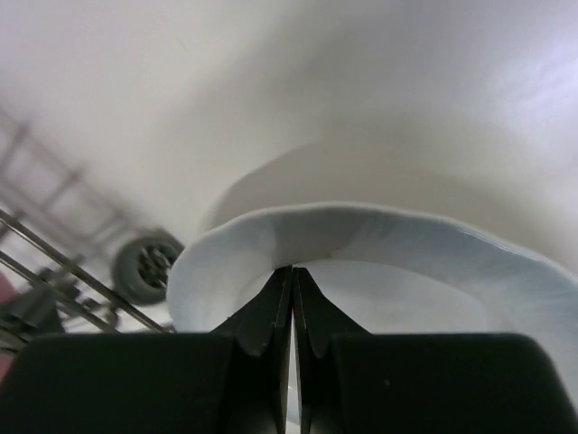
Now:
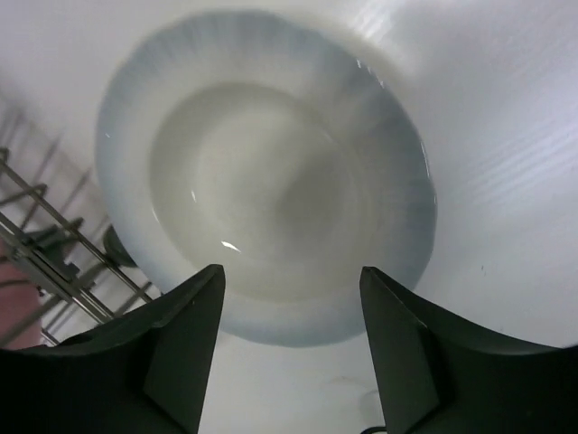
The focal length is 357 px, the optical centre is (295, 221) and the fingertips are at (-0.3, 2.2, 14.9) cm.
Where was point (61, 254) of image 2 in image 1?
[61, 325]
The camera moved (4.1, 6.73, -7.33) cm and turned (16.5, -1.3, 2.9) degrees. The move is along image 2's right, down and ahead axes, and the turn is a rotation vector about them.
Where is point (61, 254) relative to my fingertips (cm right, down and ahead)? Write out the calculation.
In image 1: (61, 325)
Lens distortion: small
Without the rotation = (61, 325) rotated by (-16.5, 1.3, -2.9) degrees = (49, 462)
Shift in y = 462 - 254 = 208 px
Pixels from centre = 462 - 221 = 241 px
Depth = (focal length * move down - pixels from centre * move ahead) / shift = (357 * 6.73 - 241 * (-7.33)) / 208 = (2402.61 - (-1766.53)) / 208 = 4169.14 / 208 = 20.0 cm
Right of the camera ≈ -13.3 cm
Down from the camera ≈ 1.9 cm
Offset = (right, down, depth) - fingertips = (-13.3, 1.9, 20.0) - (-0.3, 2.2, 14.9) = (-13.0, -0.3, 5.1) cm
Between the fingers? no
